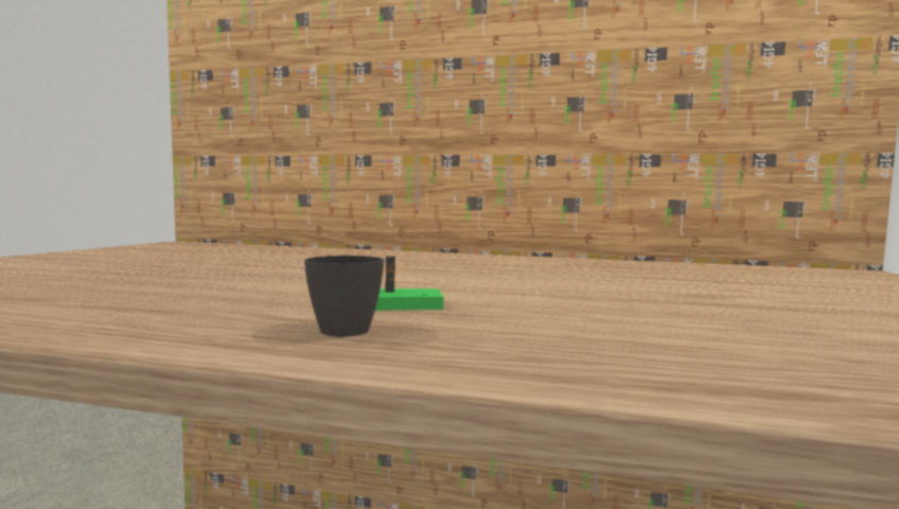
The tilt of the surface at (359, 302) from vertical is 13 deg.
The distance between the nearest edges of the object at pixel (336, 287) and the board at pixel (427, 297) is 5 cm.
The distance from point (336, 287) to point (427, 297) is 12 cm.
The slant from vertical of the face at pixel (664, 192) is 0 deg.
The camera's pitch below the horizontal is 6 deg.
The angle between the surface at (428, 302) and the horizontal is 89 deg.
